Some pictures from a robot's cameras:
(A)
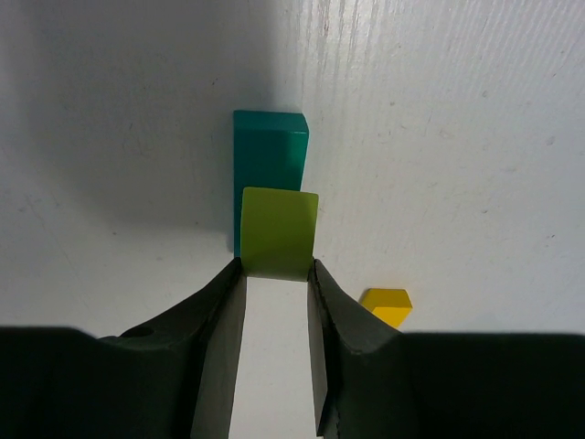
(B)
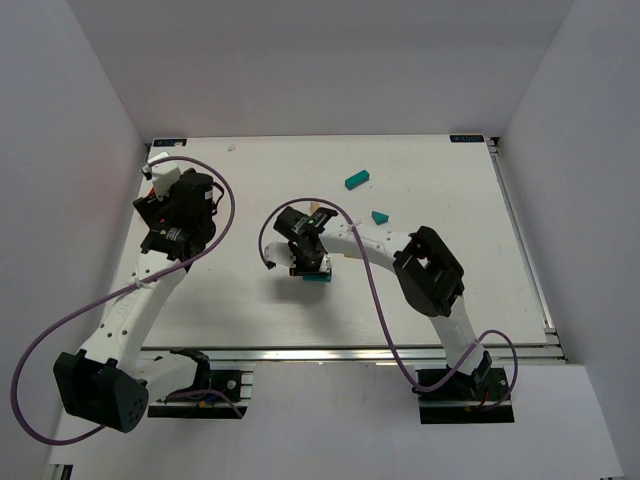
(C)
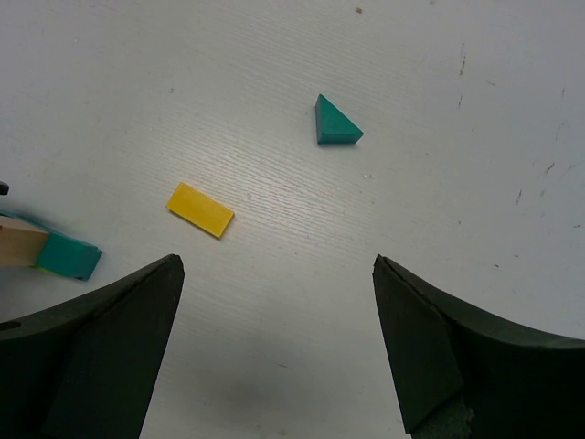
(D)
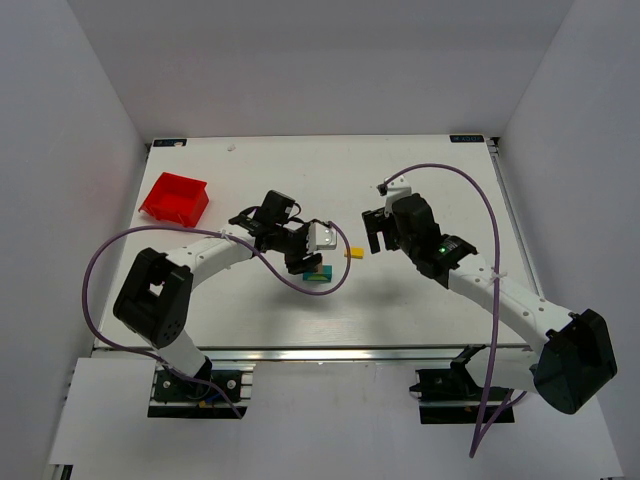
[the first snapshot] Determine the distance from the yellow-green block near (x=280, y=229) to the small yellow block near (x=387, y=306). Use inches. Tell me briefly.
Approximately 4.4 in.

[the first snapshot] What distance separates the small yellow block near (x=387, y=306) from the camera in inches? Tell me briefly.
8.0 in, roughly.

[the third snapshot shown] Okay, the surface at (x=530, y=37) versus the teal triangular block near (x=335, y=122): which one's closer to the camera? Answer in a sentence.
It looks like the teal triangular block near (x=335, y=122) is nearer.

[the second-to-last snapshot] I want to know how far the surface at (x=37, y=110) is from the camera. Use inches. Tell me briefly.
11.5 in.

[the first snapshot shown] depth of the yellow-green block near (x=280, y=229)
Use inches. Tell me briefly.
4.7 in from the camera.

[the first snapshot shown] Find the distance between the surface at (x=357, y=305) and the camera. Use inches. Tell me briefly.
3.7 in from the camera.

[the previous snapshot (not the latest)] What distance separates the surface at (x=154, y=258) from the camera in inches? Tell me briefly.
11.5 in.

